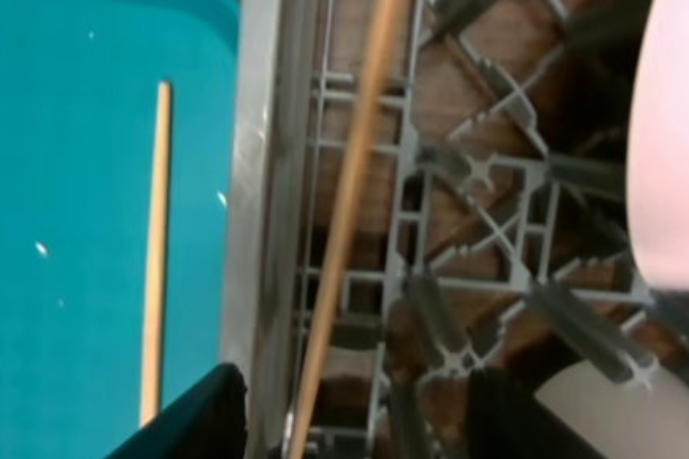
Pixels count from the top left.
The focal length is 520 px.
[request] Which way is the teal tray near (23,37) from the gripper, left or right? Tell me briefly.
[reply] My answer: left.
[request] How far sideways, vertically and forward or back is the chopstick near (161,142) from the tool tip in inches? Reply in plain English.
[reply] 3.3 inches to the left, 0.2 inches up and 5.4 inches forward in the hand's frame.
[request] How far ahead of the fingertips is the teal tray, measured along the gripper's pointing direction in inches? Tell me briefly.
[reply] 5.9 inches from the fingertips.
